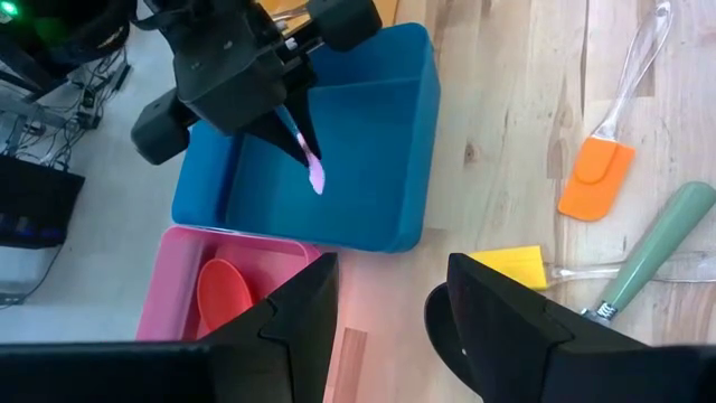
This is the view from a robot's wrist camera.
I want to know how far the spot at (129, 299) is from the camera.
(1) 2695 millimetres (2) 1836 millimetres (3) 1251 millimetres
2

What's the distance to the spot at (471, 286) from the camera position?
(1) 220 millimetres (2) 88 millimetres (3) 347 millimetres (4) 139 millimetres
2

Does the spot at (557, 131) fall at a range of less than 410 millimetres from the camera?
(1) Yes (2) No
1

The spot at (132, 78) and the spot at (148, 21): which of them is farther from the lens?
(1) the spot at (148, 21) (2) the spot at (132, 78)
2

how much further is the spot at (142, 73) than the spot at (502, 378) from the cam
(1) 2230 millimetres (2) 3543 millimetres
1

